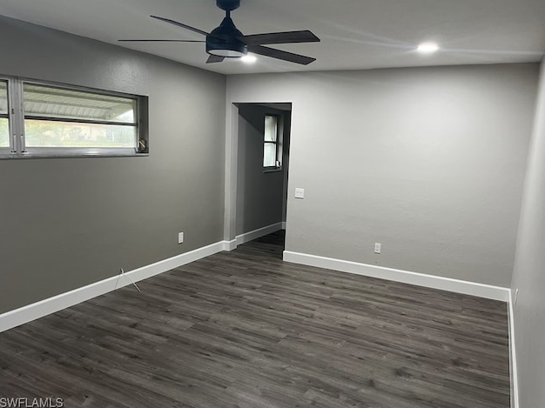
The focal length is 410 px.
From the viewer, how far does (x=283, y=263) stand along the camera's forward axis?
542cm

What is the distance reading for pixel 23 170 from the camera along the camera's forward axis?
130 inches

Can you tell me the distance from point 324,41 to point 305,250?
2.76 meters

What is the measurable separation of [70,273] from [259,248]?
2.85m

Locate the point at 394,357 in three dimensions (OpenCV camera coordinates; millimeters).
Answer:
(930, 1165, 3103)

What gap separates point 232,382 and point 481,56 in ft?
11.6

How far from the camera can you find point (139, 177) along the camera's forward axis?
14.4 ft

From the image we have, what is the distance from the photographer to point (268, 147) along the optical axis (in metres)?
7.02

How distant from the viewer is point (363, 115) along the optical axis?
482cm

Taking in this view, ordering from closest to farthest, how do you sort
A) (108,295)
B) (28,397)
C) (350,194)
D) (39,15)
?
(28,397) → (39,15) → (108,295) → (350,194)

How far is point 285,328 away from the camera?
3517mm

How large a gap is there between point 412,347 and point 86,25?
144 inches

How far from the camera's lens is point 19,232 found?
332 cm

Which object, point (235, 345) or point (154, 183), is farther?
point (154, 183)

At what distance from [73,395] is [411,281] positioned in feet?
11.9

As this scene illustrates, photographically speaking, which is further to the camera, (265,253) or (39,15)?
(265,253)

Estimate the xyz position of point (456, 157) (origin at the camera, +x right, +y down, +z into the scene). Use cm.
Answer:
(197, -50, 438)

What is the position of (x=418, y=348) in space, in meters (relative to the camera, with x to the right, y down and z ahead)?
(1.16, 1.15, 3.25)

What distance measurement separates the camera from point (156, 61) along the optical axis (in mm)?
4435

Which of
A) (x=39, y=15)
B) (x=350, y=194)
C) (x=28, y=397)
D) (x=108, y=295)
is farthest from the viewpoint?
(x=350, y=194)

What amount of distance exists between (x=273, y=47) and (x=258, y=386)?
2.88 metres

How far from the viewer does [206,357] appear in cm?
301
